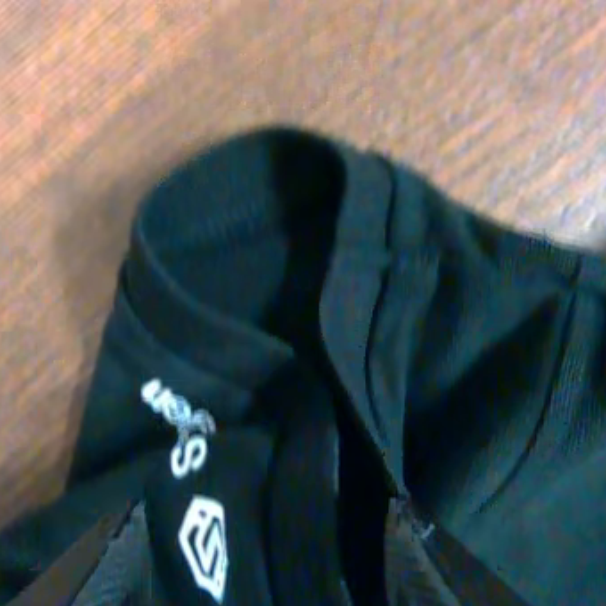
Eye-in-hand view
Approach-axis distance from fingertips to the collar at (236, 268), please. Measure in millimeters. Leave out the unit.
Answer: 63
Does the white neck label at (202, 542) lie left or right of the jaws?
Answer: left
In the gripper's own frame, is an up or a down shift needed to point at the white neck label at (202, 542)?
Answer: down
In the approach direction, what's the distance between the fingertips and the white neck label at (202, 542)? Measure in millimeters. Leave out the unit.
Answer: 23
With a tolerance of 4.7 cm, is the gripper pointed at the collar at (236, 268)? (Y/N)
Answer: Y.
